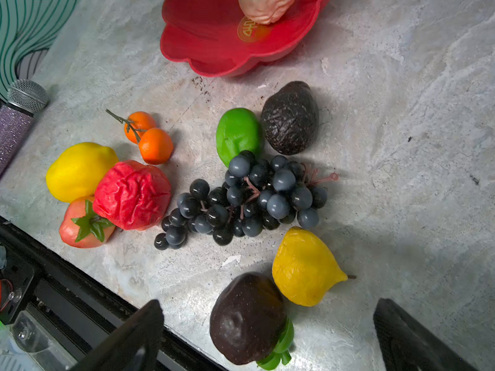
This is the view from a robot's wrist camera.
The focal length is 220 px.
Input: how far ahead along the gripper direction is the mangosteen
Tell me briefly.
Output: That'd be 35 millimetres.
Input: Does the mangosteen appear on the left or right relative to the tool tip? Tell me briefly.
Output: The answer is left.
Input: gripper cam: up or down to line up with the mangosteen? Tell me briefly.
Output: Down, toward the mangosteen.
